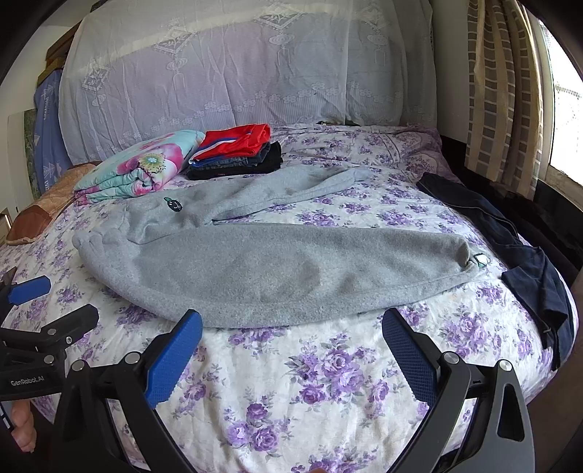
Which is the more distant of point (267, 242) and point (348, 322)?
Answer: point (267, 242)
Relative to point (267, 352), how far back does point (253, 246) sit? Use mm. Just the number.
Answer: 135
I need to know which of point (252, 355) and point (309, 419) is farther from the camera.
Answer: point (252, 355)
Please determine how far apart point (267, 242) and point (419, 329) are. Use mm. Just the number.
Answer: 239
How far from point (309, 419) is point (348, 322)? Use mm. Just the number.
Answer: 111
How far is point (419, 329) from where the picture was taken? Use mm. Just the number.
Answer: 206
